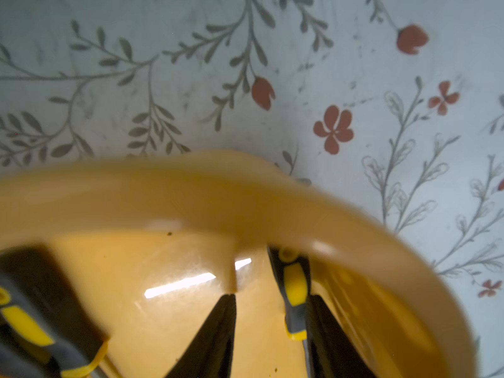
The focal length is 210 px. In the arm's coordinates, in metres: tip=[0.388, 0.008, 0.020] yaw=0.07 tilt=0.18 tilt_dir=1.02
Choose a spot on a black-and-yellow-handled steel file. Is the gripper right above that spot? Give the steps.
Black-and-yellow-handled steel file: at (25, 288)
Going straight down, the gripper lands at: (272, 292)
Error right in the picture ≈ -0.096 m
Error up in the picture ≈ 0.018 m
Picture right, in the arm's axes = (cos(yaw), sin(yaw)) = (cos(0.07), sin(0.07)) = (0.998, 0.070)
Picture up, in the arm's axes = (-sin(yaw), cos(yaw)) = (-0.070, 0.998)
Move = error right · picture right + error up · picture up = -0.096 · (0.998, 0.070) + 0.018 · (-0.070, 0.998) = (-0.097, 0.011) m
Goal = tip + move = (0.388, 0.008) + (-0.097, 0.011) = (0.291, 0.019) m
Distance to move = √((-0.097)² + 0.011²) = 0.098 m
Lined up (within 0.02 m)? 0.098 ≥ 0.02, so no
